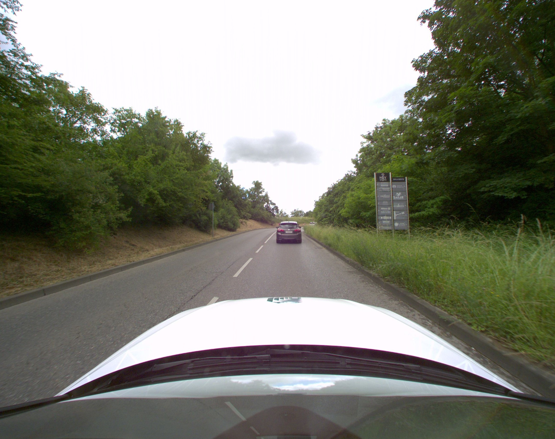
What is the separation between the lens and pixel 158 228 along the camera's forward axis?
13752mm

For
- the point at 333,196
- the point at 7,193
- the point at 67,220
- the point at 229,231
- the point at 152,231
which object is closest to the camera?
the point at 7,193

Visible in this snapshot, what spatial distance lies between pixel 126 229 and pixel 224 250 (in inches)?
214

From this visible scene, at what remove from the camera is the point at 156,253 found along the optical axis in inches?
343

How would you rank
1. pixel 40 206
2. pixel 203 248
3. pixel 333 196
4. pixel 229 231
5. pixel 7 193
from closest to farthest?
1. pixel 7 193
2. pixel 40 206
3. pixel 203 248
4. pixel 333 196
5. pixel 229 231

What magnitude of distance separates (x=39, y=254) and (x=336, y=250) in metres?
10.4

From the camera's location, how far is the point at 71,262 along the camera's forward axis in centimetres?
664

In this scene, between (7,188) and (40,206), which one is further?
(40,206)

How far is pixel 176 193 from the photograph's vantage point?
11.8 meters

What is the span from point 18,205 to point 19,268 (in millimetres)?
2065

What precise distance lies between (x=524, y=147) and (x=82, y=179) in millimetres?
19425

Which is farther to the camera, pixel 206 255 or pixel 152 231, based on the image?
pixel 152 231

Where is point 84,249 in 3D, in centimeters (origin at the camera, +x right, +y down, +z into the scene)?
(-727, 114, 769)

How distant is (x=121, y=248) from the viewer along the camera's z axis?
9.02m

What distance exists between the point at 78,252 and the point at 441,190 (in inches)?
695

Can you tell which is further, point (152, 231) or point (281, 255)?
point (152, 231)

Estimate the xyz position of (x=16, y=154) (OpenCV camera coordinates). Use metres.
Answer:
(-6.89, -1.63, 5.40)

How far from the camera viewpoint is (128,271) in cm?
628

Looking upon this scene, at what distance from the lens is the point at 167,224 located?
50.1 ft

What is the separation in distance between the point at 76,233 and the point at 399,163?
1413 cm

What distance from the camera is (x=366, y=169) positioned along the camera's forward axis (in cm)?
2018

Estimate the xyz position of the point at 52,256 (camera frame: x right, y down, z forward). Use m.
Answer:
(-7.22, 1.19, 6.56)

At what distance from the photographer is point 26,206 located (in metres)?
6.45
